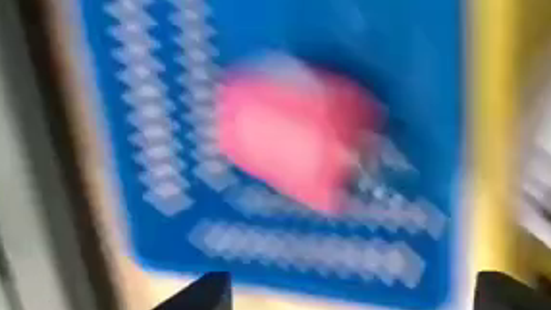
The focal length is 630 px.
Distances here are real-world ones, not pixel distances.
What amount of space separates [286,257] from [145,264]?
47mm

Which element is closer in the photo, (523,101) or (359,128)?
(523,101)

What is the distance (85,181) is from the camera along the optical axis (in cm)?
29.5

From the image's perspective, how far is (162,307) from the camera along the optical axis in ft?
0.295

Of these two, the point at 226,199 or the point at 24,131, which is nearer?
the point at 226,199

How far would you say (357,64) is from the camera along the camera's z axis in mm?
211

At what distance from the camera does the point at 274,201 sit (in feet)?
0.723

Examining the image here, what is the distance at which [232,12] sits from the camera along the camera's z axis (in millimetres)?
226

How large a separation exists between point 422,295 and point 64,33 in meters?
0.190

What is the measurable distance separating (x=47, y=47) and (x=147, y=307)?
130mm

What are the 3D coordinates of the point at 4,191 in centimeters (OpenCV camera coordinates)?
(-78.4, 10.8, 183.8)

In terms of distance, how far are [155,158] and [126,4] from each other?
49mm

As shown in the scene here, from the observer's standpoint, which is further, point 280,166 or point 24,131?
point 24,131

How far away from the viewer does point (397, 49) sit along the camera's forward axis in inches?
7.95

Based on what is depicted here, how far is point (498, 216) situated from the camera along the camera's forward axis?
0.465 feet

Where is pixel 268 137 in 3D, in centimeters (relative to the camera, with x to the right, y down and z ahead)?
(-0.2, -0.5, 20.0)

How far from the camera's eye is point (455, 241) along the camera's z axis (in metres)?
0.175
